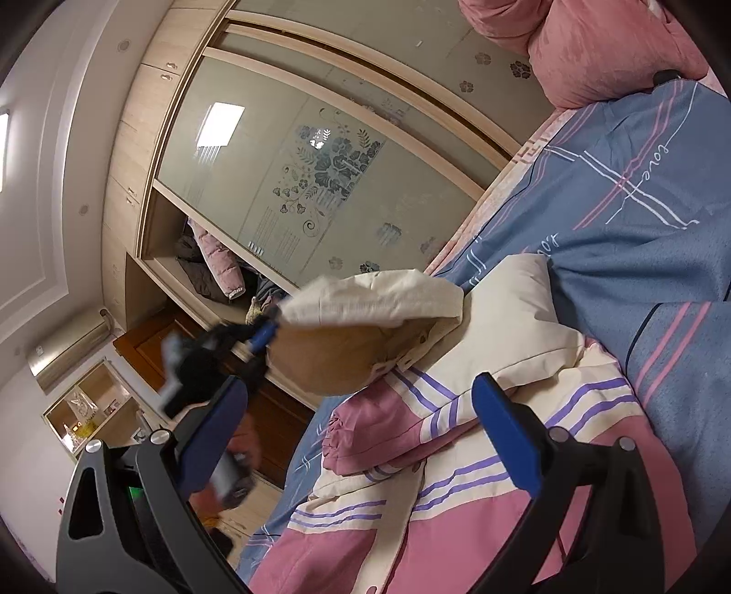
Query: Say the depth of the spot at (373,506). (in millimeters)
Result: about 283 millimeters
Query: Which of the two, the pink sleeve at pixel (366,434) or the spot at (299,95), is further from the camera?
Result: the spot at (299,95)
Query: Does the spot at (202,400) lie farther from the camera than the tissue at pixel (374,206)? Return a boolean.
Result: I don't see the tissue anywhere in the frame.
